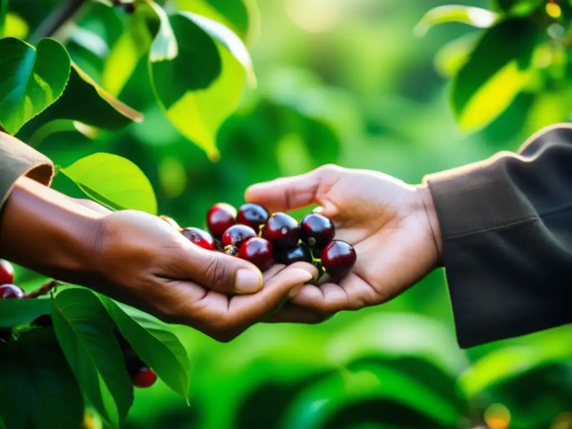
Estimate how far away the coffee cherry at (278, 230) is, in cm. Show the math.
Edges: (262, 231), (300, 230)
Real size ~ 2.3 cm
Size in pixels = sqrt((300 - 262)**2 + (231 - 230)**2) = 38 px
Focal length ~ 1580 px
Depth = focal length * real size / size in pixels = 1580 * 2.3 / 38 = 95.6 cm
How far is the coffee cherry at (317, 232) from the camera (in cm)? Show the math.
Edges: (316, 212), (316, 249)
Real size ~ 2.2 cm
Size in pixels = 249 - 212 = 37 px
Depth = focal length * real size / size in pixels = 1580 * 2.2 / 37 = 93.9 cm
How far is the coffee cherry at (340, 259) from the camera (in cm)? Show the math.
Edges: (338, 240), (338, 280)
Real size ~ 2.4 cm
Size in pixels = 280 - 240 = 40 px
Depth = focal length * real size / size in pixels = 1580 * 2.4 / 40 = 94.8 cm
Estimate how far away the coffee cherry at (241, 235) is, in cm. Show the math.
Edges: (223, 245), (251, 227)
Real size ~ 2.0 cm
Size in pixels = sqrt((251 - 223)**2 + (245 - 227)**2) = 33 px
Depth = focal length * real size / size in pixels = 1580 * 2.0 / 33 = 95.8 cm
